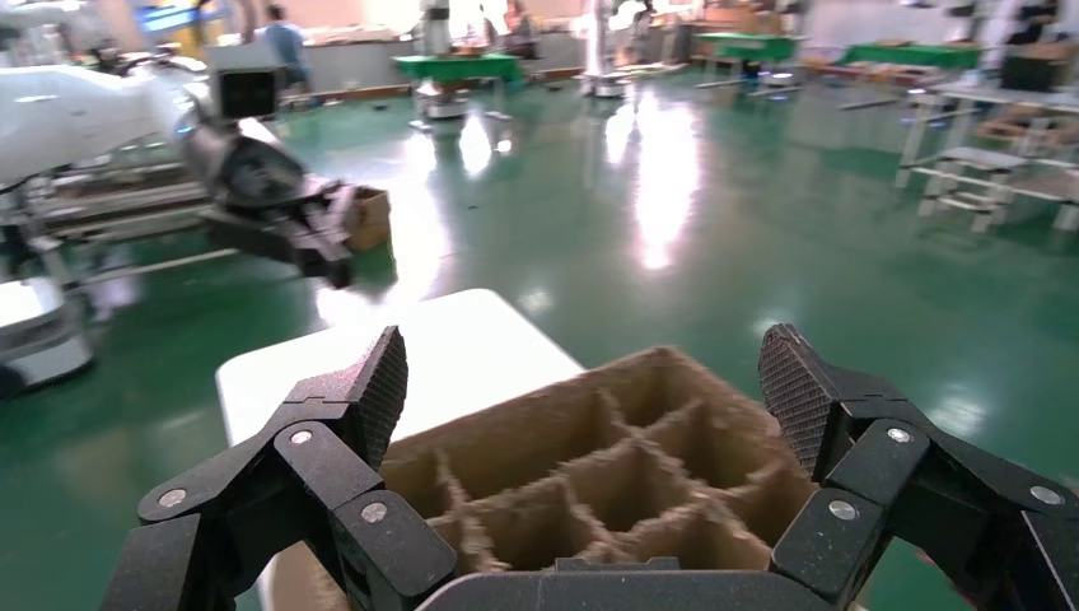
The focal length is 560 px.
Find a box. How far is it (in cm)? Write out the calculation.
Position in the image: (369, 215)
Opposite edges: (368, 187), (368, 248)
Span in pixels = 248 - 187 = 61 px
Physical span ≈ 36.1 cm
Distance = focal length * physical span / span in pixels = 560 * 36.1 / 61 = 331.4 cm
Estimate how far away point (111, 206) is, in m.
2.951
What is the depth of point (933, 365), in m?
2.432
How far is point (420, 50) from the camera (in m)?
6.527
